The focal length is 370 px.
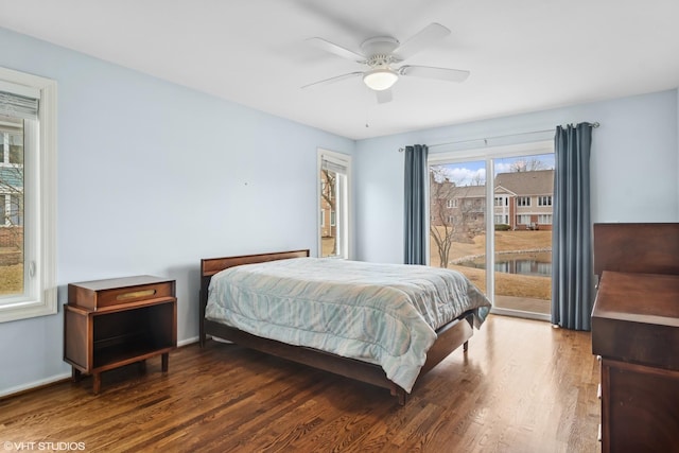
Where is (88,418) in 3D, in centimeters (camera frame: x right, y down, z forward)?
(-153, 117, 228)

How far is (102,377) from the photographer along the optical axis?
9.46 ft

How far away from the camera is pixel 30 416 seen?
2316 mm

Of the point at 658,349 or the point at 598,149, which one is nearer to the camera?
the point at 658,349

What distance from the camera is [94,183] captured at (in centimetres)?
300

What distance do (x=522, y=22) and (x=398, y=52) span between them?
2.70 feet

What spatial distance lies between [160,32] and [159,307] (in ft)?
6.82

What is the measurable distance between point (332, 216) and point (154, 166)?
2864mm

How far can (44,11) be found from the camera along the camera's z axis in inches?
92.4

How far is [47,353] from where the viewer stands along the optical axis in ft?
9.04

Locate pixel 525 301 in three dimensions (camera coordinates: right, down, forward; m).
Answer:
(2.35, 0.95, 4.73)

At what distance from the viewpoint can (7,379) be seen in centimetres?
258

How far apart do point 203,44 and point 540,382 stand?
3.55 metres

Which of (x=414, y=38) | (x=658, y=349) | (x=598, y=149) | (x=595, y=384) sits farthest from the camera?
(x=598, y=149)

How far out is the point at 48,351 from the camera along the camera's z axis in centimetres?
276

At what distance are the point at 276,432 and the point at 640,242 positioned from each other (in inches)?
78.6

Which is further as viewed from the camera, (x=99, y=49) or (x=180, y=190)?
(x=180, y=190)

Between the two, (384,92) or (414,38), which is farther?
(384,92)

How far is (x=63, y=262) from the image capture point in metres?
2.81

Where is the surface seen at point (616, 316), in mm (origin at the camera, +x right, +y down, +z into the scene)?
(456, 148, 616)

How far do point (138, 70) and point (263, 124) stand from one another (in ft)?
4.85

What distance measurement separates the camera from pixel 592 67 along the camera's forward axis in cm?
318

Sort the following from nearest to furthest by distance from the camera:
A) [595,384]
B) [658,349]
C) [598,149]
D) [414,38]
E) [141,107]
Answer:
[658,349]
[414,38]
[595,384]
[141,107]
[598,149]
